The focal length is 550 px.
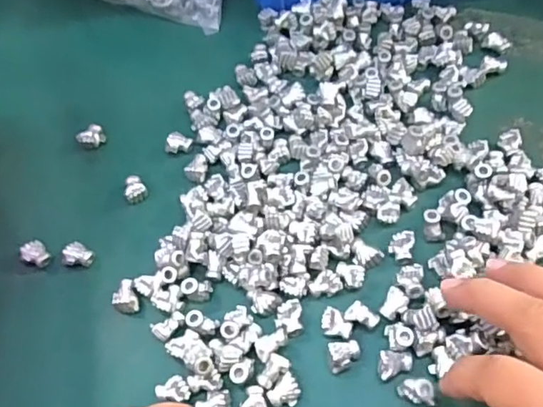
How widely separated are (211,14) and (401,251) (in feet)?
0.826

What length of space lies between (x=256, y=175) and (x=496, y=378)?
0.185 meters

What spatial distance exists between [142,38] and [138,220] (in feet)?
0.573

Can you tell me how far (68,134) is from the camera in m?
0.390

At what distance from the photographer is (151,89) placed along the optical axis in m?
0.417

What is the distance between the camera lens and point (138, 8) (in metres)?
0.460

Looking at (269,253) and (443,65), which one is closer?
(269,253)

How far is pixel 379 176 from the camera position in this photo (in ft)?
1.091

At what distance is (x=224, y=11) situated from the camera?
0.452 m

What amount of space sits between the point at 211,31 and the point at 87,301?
0.235m

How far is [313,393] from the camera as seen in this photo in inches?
11.13

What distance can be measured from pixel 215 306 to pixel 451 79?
223 millimetres

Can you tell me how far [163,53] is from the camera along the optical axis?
439mm

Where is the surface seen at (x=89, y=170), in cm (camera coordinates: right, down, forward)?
(-12.3, -2.2, 37.3)

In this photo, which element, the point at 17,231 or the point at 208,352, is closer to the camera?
the point at 208,352

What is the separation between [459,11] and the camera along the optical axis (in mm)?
426

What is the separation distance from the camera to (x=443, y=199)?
1.087ft

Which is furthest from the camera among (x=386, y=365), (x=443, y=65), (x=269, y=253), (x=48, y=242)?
(x=443, y=65)

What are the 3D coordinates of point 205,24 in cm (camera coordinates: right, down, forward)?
(-5.3, -14.3, 44.2)

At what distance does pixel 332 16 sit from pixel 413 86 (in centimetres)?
8.2

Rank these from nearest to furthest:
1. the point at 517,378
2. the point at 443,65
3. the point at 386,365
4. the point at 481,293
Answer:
1. the point at 517,378
2. the point at 481,293
3. the point at 386,365
4. the point at 443,65

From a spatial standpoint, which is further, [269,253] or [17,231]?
[17,231]

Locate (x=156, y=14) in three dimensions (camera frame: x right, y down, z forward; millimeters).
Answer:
(-96, -156, 458)
